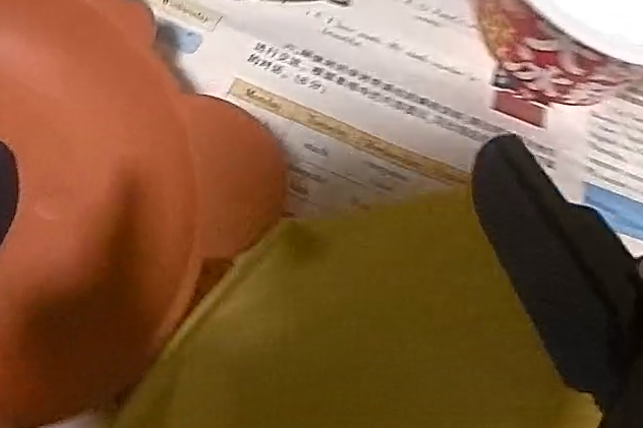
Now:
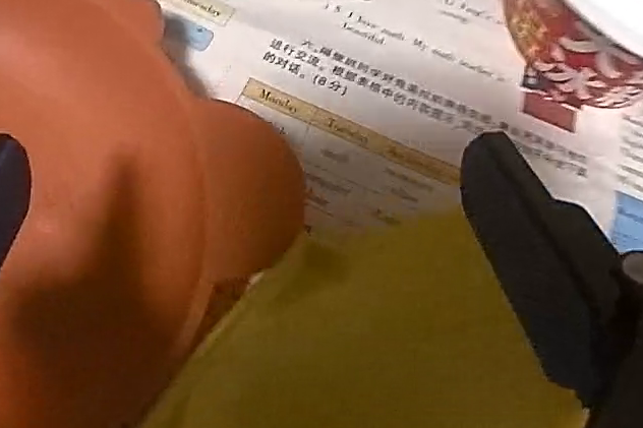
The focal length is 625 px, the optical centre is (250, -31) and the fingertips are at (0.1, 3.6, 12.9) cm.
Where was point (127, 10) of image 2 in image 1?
[123, 16]
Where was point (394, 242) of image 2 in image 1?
[372, 227]
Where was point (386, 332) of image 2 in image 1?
[363, 309]
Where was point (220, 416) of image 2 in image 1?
[210, 388]
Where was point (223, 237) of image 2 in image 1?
[211, 223]
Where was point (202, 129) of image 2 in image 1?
[192, 125]
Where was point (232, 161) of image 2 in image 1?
[220, 154]
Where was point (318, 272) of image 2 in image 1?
[300, 252]
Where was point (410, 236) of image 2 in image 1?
[388, 222]
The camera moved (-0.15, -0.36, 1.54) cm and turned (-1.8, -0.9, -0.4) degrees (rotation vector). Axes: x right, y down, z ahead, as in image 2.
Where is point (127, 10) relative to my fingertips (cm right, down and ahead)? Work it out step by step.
In image 1: (123, 16)
Lens distortion: small
Without the rotation = (123, 16) rotated by (1.8, 0.9, 0.4) degrees = (133, -5)
Shift in y = -5 - 10 = -15 px
Pixels from centre = -5 - (-31) = 26 px
Depth = (focal length * move down - pixels from centre * move ahead) / shift = (625 * (-0.36) - 26 * 1.54) / (-15) = (-225 - 40.04) / (-15) = -265.04 / (-15) = 17.7 cm
Right of the camera = (x - centre x) * depth / focal length = (127 - 250) * 17.7 / 625 = -3.5 cm
Down from the camera = (y - centre y) * depth / focal length = (10 - (-31)) * 17.7 / 625 = 1.2 cm
From the fingertips = (right, down, depth) - fingertips = (-3.5, 1.2, 17.7) - (0.1, 3.6, 12.9) = (-3.6, -2.4, 4.8) cm
If I closed now, would that point be between the fingertips? no
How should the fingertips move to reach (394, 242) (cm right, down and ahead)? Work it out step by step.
In image 1: (372, 227)
Lens distortion: too large to triangulate
Depth by eye: about 13.8 cm
Right of the camera: about 3.5 cm
Down from the camera: about 6.6 cm
From the fingertips = (right, down, depth) - fingertips = (3.5, 6.6, 13.8) - (0.1, 3.6, 12.9) = (3.4, 3.0, 0.9) cm
If I closed now, would that point be between the fingertips? no
